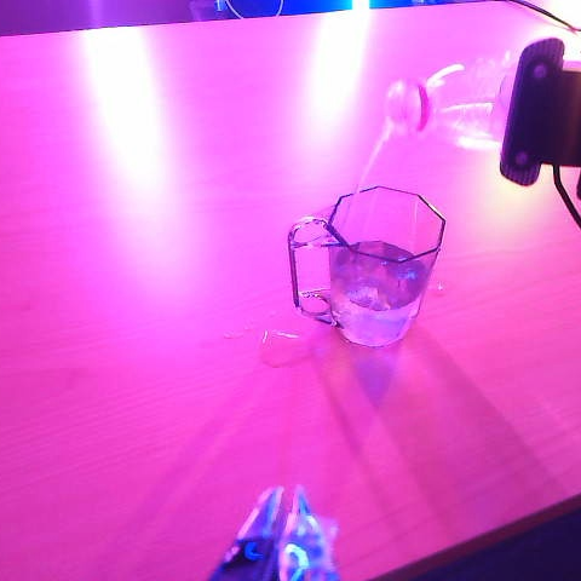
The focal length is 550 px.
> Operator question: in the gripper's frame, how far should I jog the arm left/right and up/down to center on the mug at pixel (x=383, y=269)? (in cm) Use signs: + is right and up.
[3.4, -8.1]
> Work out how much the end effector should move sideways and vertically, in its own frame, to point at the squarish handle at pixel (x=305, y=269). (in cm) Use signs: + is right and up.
[-2.6, -13.8]
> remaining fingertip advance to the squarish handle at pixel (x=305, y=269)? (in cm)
36.9
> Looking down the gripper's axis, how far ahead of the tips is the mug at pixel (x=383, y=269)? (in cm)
25.5
